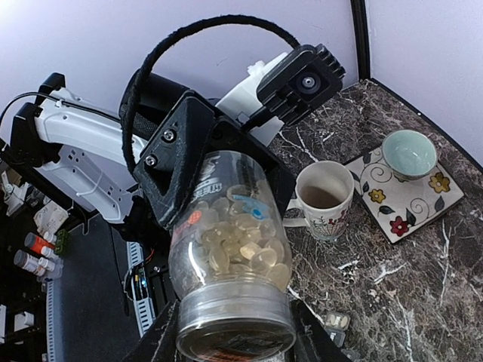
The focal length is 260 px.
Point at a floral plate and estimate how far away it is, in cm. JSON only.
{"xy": [401, 205], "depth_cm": 43.1}
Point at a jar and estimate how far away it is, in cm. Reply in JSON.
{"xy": [230, 256], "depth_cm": 8.2}
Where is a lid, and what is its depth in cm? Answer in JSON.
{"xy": [232, 320], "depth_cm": 6.4}
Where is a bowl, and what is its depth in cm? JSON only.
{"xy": [410, 154], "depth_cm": 44.6}
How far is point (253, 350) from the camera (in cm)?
7.2
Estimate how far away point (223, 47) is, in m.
0.552
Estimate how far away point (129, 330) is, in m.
0.476
